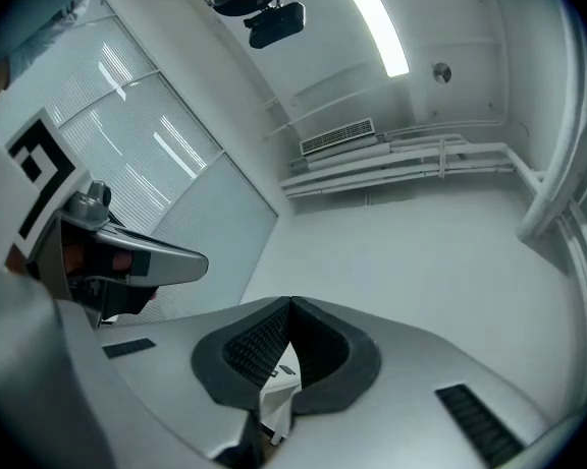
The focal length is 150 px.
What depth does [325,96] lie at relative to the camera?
147.4 centimetres

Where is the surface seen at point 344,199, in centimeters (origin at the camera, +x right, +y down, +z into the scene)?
(71.8, -47.6, 204.4)

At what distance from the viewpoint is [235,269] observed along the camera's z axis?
5.042 ft

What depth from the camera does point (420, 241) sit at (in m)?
1.217

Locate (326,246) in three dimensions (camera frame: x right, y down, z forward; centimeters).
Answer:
(38.2, 14.3, 175.9)

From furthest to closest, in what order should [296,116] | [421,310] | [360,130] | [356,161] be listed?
[296,116]
[356,161]
[360,130]
[421,310]

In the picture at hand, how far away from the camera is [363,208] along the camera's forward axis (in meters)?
1.796

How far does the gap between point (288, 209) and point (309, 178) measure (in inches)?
23.11

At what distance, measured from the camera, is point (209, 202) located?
4.249 ft

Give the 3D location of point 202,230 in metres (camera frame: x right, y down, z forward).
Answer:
(-0.809, -0.026, 1.246)

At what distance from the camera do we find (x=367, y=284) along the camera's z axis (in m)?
1.290

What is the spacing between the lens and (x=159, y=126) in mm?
843

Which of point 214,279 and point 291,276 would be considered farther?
point 291,276

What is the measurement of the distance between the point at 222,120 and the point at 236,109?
0.311 meters

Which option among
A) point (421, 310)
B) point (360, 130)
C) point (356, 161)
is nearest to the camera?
point (421, 310)

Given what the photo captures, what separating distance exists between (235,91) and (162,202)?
65.27 inches

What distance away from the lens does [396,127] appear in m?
1.482

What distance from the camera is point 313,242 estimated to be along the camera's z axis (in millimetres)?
1888

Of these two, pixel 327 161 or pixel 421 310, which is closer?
pixel 421 310

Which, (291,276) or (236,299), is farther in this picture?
(291,276)

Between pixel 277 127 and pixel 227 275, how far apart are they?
220.3 cm

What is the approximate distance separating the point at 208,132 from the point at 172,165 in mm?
520

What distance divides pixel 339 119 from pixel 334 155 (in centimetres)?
60.4
